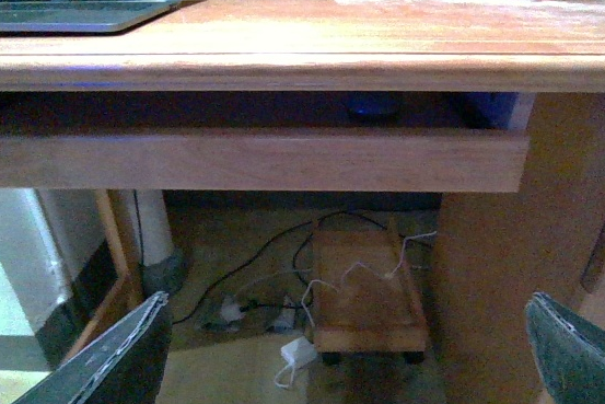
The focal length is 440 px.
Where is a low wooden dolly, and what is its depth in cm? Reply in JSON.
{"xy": [364, 284], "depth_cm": 102.3}
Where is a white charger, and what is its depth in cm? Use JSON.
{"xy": [295, 354], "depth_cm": 96.3}
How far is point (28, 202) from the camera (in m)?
0.850
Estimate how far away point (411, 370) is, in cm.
94.4
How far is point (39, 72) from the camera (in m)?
0.310
